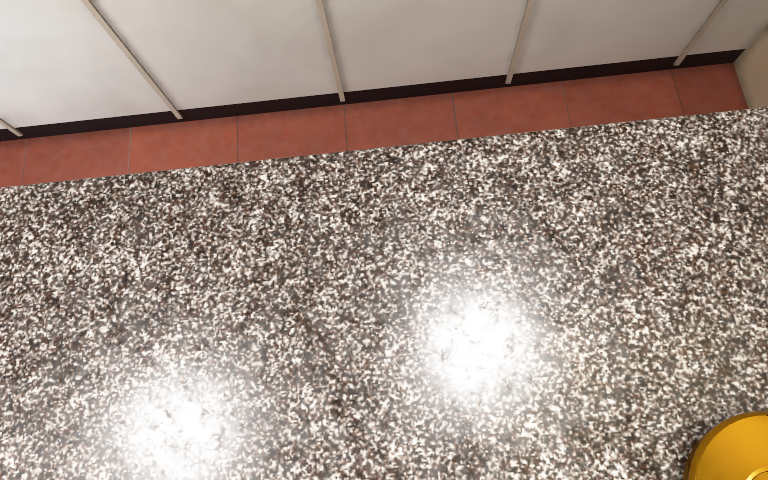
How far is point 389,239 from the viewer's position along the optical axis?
43.75 inches

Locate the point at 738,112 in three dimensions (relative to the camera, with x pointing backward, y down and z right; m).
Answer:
(-1.152, -0.272, 0.757)

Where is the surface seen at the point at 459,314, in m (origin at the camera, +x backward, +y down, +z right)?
(-1.057, 0.146, 0.148)

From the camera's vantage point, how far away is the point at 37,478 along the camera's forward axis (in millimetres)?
1010

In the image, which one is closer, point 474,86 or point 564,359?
point 564,359

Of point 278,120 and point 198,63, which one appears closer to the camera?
point 198,63

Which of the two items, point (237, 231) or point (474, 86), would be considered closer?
point (237, 231)

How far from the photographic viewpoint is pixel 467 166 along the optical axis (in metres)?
1.150

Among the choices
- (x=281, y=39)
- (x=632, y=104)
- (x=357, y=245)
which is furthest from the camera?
(x=632, y=104)

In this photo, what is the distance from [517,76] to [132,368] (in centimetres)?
175.8

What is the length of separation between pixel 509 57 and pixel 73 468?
1.848 metres

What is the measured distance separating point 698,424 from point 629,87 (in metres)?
1.607

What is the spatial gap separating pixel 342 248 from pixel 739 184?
824 mm

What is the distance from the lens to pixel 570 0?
5.812 ft

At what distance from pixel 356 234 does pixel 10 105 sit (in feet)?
5.665

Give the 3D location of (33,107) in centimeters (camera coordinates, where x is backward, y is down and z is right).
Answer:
(-207.7, -51.0, -135.0)

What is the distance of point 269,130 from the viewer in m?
2.228

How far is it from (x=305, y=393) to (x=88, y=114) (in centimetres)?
172.0

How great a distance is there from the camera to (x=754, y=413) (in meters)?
0.918

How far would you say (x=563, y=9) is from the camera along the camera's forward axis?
1.810m

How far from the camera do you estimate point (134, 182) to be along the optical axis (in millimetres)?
1184

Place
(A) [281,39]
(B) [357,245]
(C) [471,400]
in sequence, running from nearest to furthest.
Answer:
(C) [471,400] → (B) [357,245] → (A) [281,39]

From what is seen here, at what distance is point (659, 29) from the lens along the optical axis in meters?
1.955
